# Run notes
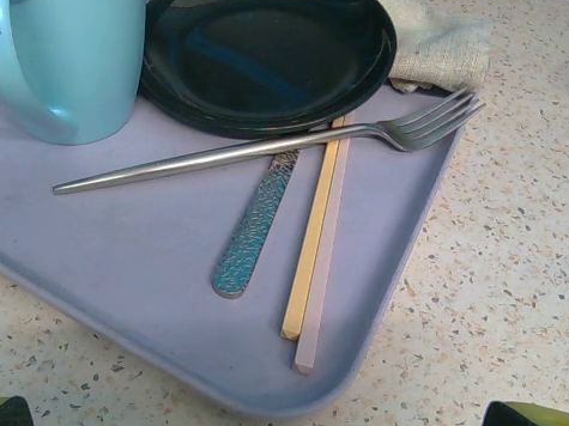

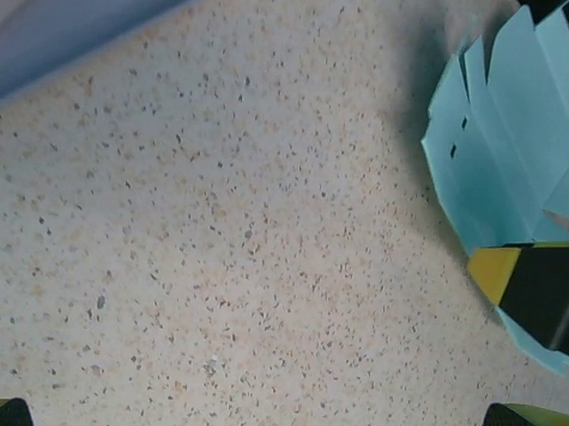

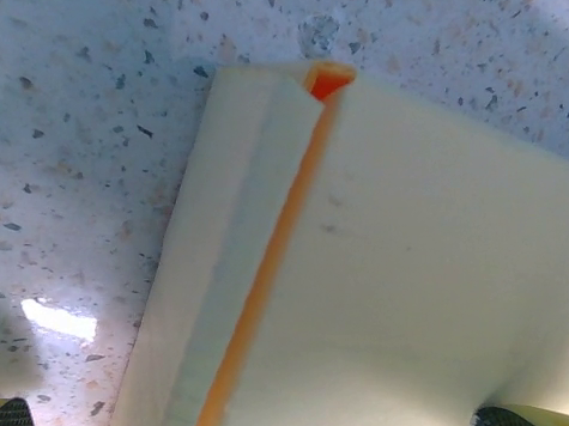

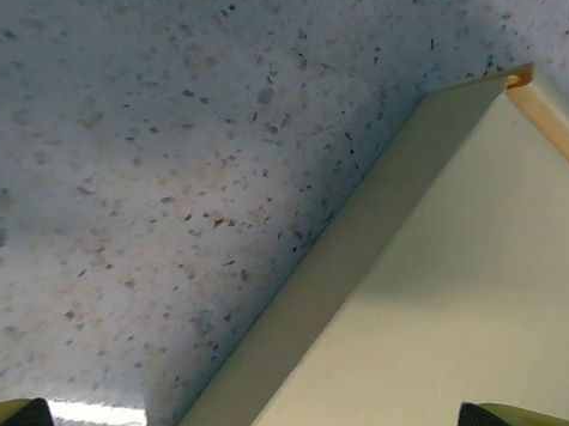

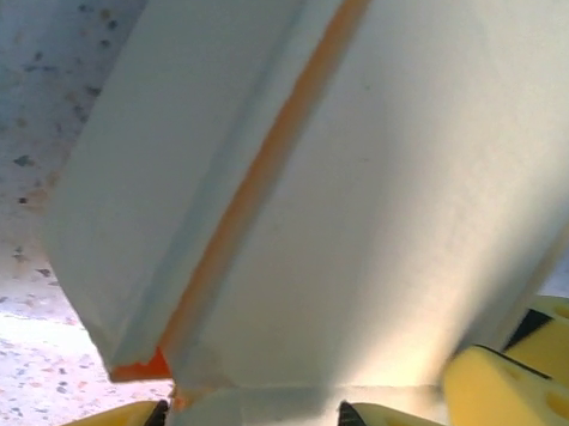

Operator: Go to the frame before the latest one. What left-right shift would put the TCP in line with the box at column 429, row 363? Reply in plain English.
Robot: The arm's lateral step to align the jaws with the box at column 429, row 363 is 45 mm to the right.
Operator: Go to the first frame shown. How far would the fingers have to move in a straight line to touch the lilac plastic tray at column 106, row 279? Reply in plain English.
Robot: The gap between the jaw tips and the lilac plastic tray at column 106, row 279 is about 111 mm.
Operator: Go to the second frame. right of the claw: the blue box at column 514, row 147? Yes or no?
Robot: yes
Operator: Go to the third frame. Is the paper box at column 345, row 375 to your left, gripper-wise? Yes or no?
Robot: no
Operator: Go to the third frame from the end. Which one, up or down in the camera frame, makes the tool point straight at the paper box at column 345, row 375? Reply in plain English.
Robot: Seen from the hand camera, aiming at the paper box at column 345, row 375 calls for a shift up.
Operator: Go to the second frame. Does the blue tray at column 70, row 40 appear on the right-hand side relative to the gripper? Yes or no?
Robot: no
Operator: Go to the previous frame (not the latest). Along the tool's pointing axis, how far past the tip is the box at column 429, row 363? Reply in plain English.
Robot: The forward distance from the fingertips along the approach axis to the box at column 429, row 363 is 28 mm.
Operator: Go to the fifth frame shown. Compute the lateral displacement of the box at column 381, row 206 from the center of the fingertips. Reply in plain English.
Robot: Laterally, the box at column 381, row 206 lies away from the gripper tips by 25 mm to the right.
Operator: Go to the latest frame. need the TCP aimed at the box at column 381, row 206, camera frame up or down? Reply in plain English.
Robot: Per the wrist feed, pointing the jaws at the box at column 381, row 206 needs a move up.
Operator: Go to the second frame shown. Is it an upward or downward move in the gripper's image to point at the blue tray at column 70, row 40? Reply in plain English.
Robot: In my own camera frame, to point at the blue tray at column 70, row 40 I have to go up.
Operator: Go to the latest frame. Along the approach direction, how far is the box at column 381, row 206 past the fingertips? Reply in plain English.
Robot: Along the gripper's pointing direction, the box at column 381, row 206 lies ahead of the fingertips by 20 mm.
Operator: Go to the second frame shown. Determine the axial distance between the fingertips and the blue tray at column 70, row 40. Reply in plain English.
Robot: Along the gripper's pointing direction, the blue tray at column 70, row 40 lies ahead of the fingertips by 146 mm.
